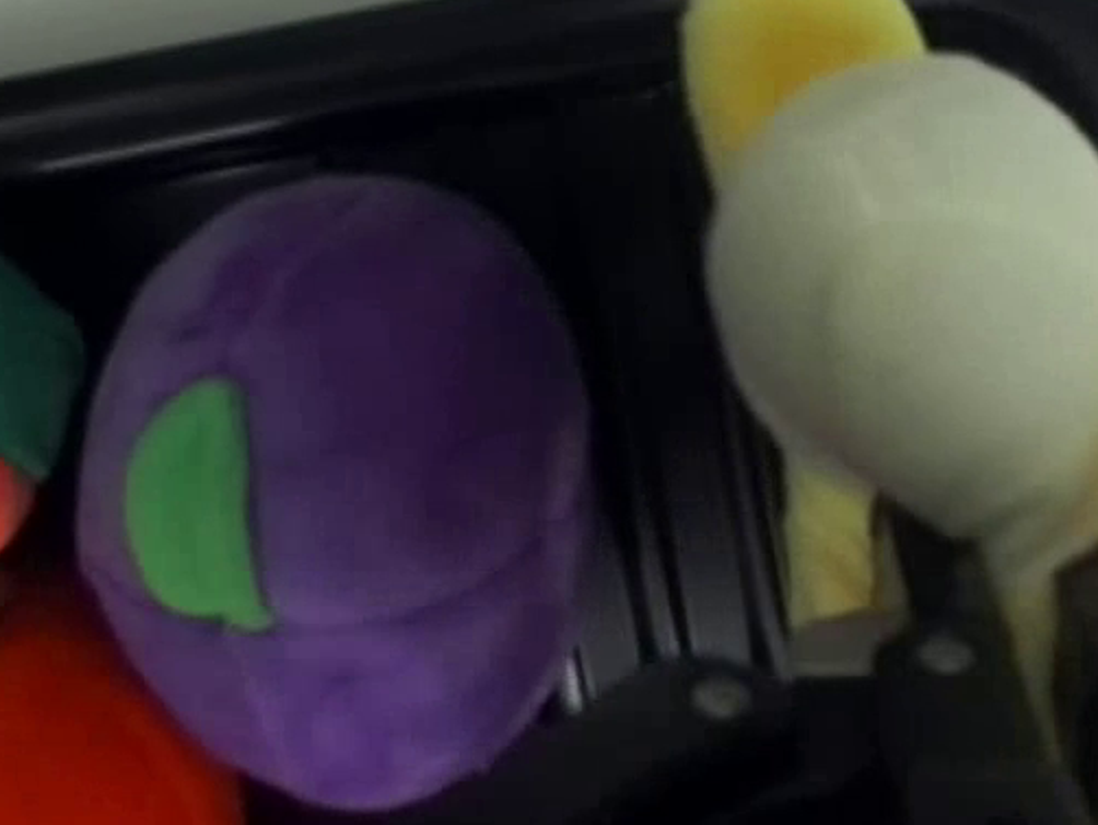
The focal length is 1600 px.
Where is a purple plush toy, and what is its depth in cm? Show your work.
Position in the image: (333, 495)
Opposite edges: (334, 178), (334, 806)
Size in pixels = 806 - 178 = 628 px
Physical size ≈ 7.8 cm
Distance = focal length × physical size / size in pixels = 1600 × 7.8 / 628 = 19.9 cm
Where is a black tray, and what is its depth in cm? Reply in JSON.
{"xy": [488, 90], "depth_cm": 22.1}
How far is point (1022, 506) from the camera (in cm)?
14.9
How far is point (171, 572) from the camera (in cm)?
18.4
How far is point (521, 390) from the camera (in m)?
0.20
